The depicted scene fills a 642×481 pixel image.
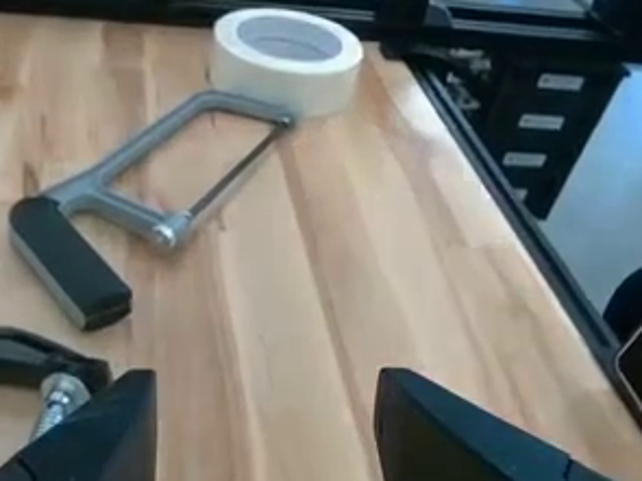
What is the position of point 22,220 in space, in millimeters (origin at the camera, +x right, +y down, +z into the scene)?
(-157, -11, 355)

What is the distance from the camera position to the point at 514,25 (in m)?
0.732

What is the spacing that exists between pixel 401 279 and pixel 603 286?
66.55 inches

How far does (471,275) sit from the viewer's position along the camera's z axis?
1.403 feet

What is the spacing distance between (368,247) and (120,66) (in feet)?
0.868

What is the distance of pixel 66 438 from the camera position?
0.073 meters

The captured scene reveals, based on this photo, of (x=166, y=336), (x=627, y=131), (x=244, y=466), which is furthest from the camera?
(x=627, y=131)

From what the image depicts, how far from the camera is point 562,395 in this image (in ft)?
1.194

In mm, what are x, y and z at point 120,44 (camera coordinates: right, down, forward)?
(-167, -163, 579)

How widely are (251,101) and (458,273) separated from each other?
0.661ft

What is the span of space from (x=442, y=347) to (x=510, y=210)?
6.24 inches

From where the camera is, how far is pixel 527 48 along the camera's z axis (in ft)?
2.384

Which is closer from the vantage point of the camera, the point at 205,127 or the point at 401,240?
the point at 401,240

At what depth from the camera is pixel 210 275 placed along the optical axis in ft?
1.235

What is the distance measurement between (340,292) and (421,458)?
0.986ft

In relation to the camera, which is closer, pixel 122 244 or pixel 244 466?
pixel 244 466

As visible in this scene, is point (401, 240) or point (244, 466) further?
point (401, 240)

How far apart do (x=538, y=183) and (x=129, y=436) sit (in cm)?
79.7

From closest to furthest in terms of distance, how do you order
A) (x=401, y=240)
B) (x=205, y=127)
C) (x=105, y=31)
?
(x=401, y=240)
(x=205, y=127)
(x=105, y=31)

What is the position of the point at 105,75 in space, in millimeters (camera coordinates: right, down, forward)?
(-166, -128, 532)

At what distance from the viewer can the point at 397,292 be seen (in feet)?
1.311

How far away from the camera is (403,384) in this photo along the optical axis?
0.328 ft

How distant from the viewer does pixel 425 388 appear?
99 mm
